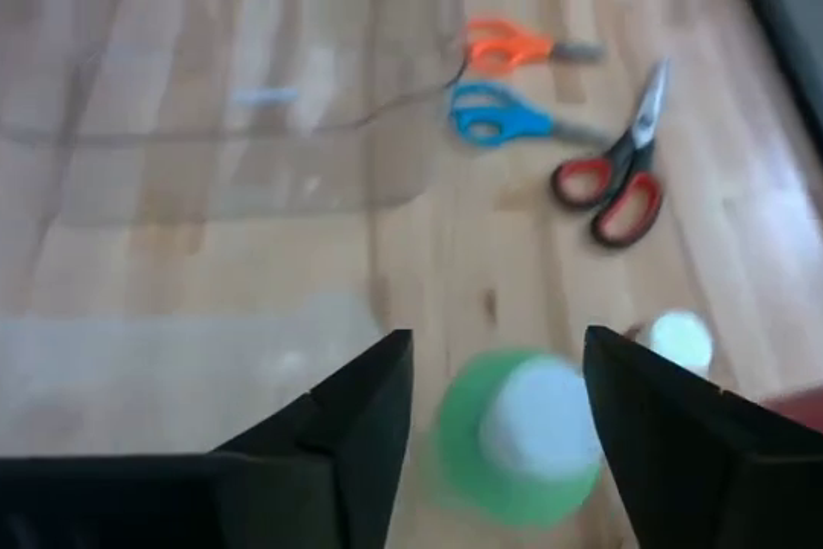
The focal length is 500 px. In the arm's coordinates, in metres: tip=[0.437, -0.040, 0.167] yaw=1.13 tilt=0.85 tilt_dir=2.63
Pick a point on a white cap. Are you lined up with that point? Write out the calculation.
White cap: pixel (521, 435)
Where the gripper would land, going straight down: (491, 394)
Error right in the picture ≈ 0.009 m
Error up in the picture ≈ -0.011 m
Picture right, in the arm's axes = (cos(yaw), sin(yaw)) = (cos(1.13), sin(1.13)) = (0.427, 0.904)
Picture up, in the arm's axes = (-sin(yaw), cos(yaw)) = (-0.904, 0.427)
Move = error right × picture right + error up × picture up = 0.009 × (0.427, 0.904) + (-0.011) × (-0.904, 0.427) = (0.014, 0.003) m
Goal = tip + move = (0.437, -0.040) + (0.014, 0.003) = (0.451, -0.037) m
Length of the move = √(0.014² + 0.003²) = 0.014 m
Lined up (within 0.02 m)? 0.014 < 0.02, so yes
